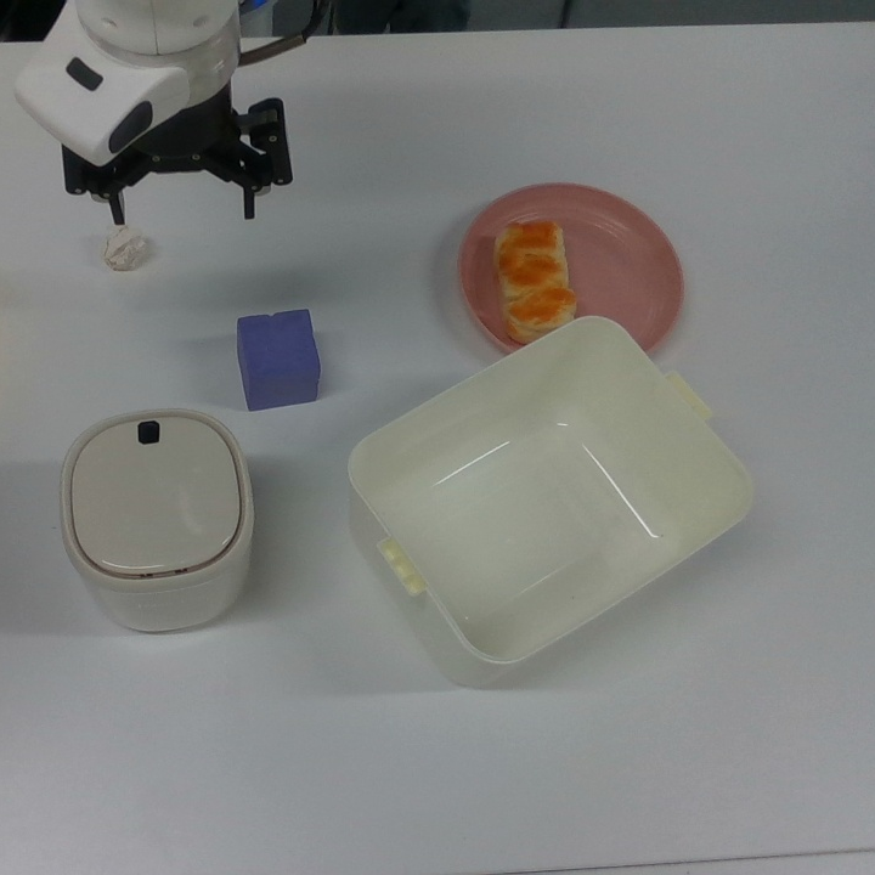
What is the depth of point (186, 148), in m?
0.65
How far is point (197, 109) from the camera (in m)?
0.62
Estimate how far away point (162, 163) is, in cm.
69.1
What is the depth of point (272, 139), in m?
0.69
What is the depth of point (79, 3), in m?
0.56
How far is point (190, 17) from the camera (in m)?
0.55
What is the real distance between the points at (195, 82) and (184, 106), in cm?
3.1
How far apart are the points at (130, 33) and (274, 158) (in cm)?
17.4
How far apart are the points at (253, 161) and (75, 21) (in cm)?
18.5
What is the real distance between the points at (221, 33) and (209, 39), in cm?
0.9
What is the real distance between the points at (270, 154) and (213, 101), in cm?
8.3
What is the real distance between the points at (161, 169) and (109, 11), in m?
0.17
